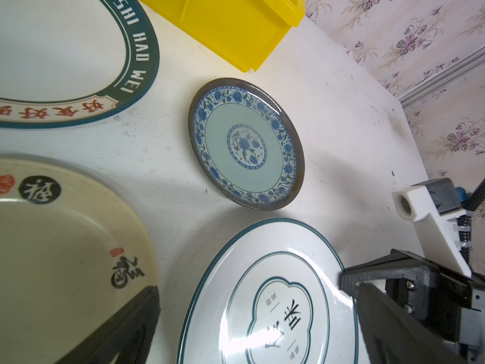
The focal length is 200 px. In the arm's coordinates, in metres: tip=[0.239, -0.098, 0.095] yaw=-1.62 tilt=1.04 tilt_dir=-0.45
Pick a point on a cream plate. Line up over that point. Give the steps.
Cream plate: pixel (51, 252)
Where the gripper would land: (206, 293)
Gap right in the image ≈ -0.091 m
Gap up in the image ≈ 0.023 m
Image right, in the arm's axes = (cos(yaw), sin(yaw)) = (cos(-1.62), sin(-1.62)) = (-0.049, -0.999)
Image up, in the arm's axes = (-sin(yaw), cos(yaw)) = (0.999, -0.049)
Move = gap right × image right + gap up × image up = -0.091 × (-0.049, -0.999) + 0.023 × (0.999, -0.049) = (0.027, 0.090) m
Goal = tip + move = (0.239, -0.098) + (0.027, 0.090) = (0.266, -0.008) m
Distance to move = √(0.027² + 0.090²) = 0.094 m
Already lined up (within 0.02 m)? 0.094 ≥ 0.02, so no
